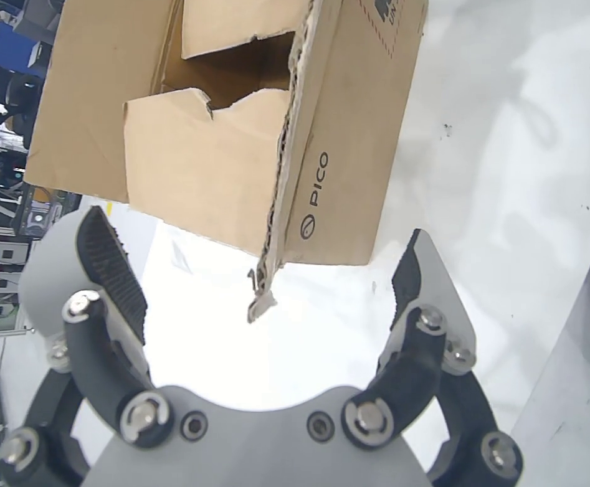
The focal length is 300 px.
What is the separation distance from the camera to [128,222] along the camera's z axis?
78.91 inches

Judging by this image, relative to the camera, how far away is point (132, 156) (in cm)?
25.5

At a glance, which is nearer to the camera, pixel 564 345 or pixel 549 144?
pixel 549 144

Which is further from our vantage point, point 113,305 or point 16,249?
point 16,249

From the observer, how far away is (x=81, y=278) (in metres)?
0.075

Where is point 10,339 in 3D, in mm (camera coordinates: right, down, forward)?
(-3709, 1289, 3453)

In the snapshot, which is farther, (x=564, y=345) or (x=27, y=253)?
(x=27, y=253)

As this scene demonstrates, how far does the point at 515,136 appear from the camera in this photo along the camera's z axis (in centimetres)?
26.2

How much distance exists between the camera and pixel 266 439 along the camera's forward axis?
5.8 centimetres

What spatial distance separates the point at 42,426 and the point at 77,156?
258mm

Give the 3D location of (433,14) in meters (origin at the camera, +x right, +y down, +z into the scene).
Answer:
(0.148, -0.240, 0.300)

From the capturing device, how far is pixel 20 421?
2957mm

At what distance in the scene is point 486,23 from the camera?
273 mm

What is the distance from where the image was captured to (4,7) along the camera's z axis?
2.093m

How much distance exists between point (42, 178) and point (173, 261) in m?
0.336

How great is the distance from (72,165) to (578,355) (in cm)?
99.9

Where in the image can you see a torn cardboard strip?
(262, 302)

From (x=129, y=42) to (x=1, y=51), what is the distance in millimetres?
4241
